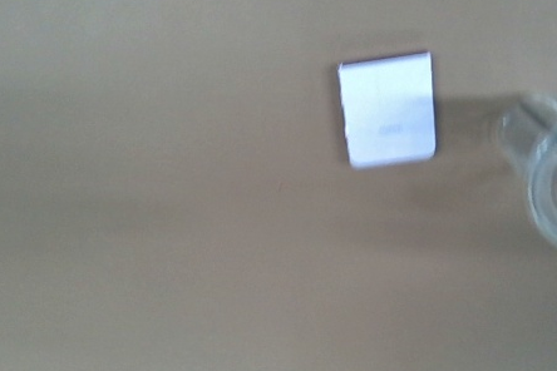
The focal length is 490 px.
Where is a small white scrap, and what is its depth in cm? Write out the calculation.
Position in the image: (387, 93)
Opposite edges: (383, 60), (396, 163)
Size in pixels = √((396 - 383)² + (163 - 60)²) = 104 px
Physical size ≈ 8.7 cm
Distance = focal length · physical size / size in pixels = 490 · 8.7 / 104 = 41.0 cm
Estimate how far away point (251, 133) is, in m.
0.427
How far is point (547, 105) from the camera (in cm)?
40.8
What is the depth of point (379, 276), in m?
0.479
